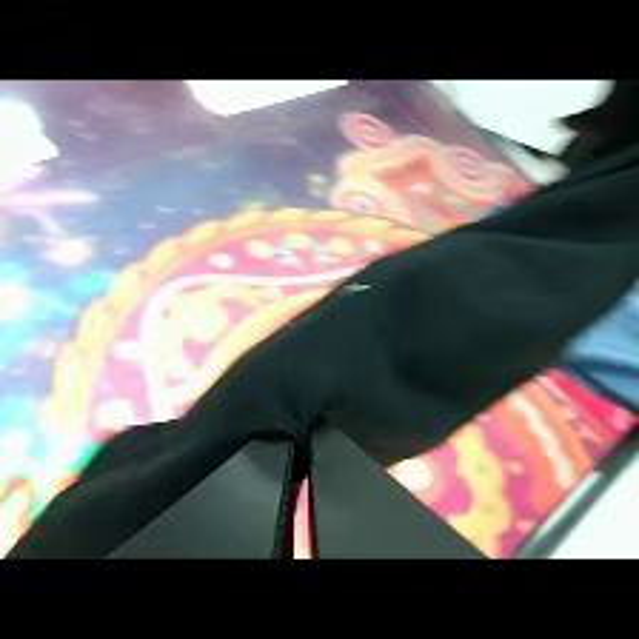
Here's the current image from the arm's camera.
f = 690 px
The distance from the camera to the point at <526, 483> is 764mm.
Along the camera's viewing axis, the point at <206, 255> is 781mm out.
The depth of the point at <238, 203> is 844mm.
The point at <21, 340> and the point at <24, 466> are 127mm apart.
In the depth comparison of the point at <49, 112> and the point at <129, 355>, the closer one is the point at <129, 355>.
